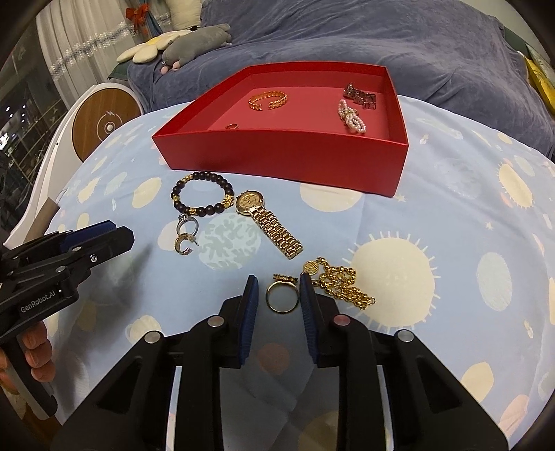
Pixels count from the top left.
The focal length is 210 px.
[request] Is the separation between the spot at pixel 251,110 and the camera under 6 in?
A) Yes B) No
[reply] B
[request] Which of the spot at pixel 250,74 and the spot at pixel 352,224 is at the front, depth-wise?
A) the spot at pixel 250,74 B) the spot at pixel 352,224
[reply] B
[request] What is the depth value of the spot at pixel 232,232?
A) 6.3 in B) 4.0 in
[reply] A
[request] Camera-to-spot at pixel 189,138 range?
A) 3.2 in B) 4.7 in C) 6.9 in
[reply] C
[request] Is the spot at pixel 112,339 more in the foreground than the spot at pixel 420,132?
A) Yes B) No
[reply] A
